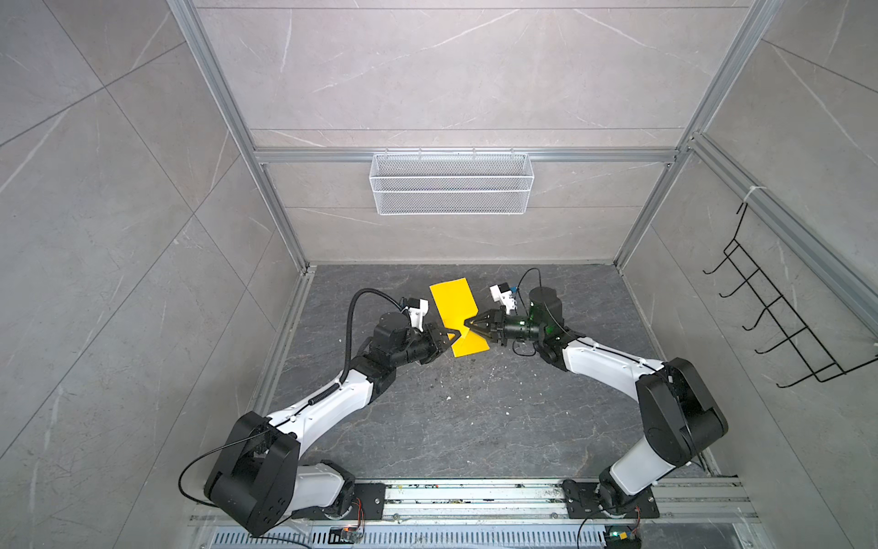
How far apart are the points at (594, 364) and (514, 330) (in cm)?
19.8
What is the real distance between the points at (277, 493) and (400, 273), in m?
0.854
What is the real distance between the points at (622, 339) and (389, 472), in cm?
77.2
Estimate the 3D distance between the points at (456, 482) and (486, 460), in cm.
8.8
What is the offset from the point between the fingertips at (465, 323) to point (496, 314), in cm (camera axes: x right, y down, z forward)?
6.6, -2.7, -6.7
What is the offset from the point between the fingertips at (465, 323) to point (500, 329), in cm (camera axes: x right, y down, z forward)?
7.3, 0.6, -8.3
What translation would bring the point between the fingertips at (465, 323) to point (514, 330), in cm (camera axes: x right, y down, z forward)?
10.8, 1.0, -6.3
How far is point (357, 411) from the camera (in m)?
0.887
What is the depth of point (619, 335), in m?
1.044
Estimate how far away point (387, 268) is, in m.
1.223
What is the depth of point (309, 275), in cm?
122.9
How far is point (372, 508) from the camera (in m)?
0.738
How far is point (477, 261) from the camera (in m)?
1.267
